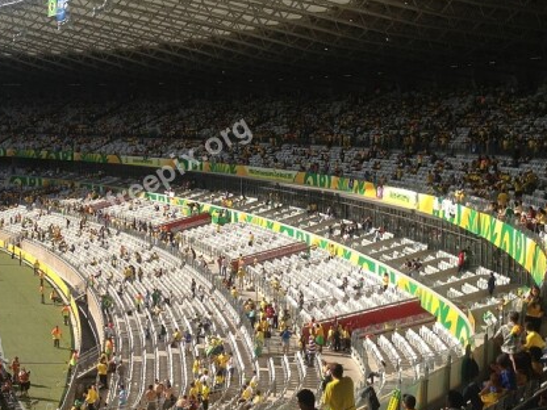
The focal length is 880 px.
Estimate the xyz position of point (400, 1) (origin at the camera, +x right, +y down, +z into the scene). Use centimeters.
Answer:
(458, -737, 3228)

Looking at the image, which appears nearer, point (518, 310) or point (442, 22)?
point (518, 310)

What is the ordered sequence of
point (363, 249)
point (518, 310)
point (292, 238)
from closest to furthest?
point (518, 310), point (363, 249), point (292, 238)

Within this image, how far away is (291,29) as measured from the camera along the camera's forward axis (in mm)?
40764

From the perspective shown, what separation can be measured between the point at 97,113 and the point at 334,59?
27.1m

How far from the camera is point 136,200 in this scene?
174ft

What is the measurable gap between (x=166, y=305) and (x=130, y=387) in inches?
315

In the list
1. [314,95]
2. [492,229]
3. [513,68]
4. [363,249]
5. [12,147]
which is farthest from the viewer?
[12,147]

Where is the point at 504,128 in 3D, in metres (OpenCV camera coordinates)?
(8.98, -3.00, 35.00)

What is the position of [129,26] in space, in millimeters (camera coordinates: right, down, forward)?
(-7398, -9151, 44704)

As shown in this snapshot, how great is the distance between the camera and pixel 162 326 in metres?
28.1

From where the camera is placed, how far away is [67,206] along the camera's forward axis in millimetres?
55026

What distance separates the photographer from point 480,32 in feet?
115

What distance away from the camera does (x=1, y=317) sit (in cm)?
3336

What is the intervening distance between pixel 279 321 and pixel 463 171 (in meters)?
9.34

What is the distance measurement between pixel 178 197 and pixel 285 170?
10046mm

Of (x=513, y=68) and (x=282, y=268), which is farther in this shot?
(x=513, y=68)

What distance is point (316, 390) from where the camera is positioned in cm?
1909

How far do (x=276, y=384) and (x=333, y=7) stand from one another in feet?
61.3

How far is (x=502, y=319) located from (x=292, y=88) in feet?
138

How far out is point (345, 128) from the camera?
4636cm

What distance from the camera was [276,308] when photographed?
27.4 metres

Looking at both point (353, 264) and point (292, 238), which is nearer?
point (353, 264)
